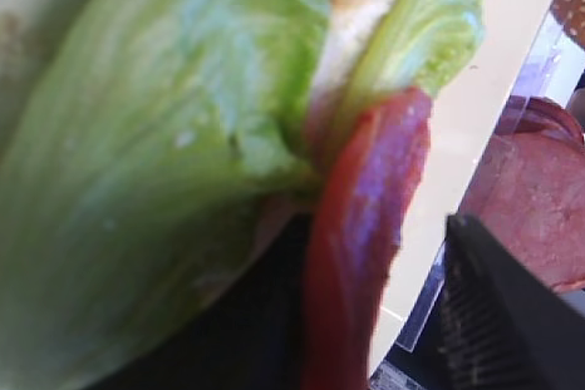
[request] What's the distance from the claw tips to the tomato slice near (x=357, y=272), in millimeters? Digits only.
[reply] 23
